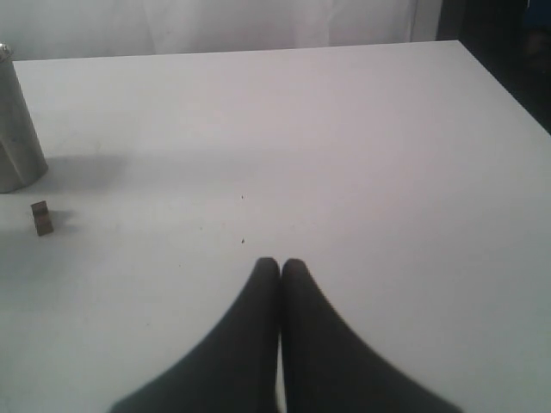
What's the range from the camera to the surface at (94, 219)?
0.378 metres
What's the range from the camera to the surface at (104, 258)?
0.339 metres
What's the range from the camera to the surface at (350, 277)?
0.308 metres
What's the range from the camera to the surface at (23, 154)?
0.408 metres
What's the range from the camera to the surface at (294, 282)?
0.104 metres
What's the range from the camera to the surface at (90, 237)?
0.359 metres
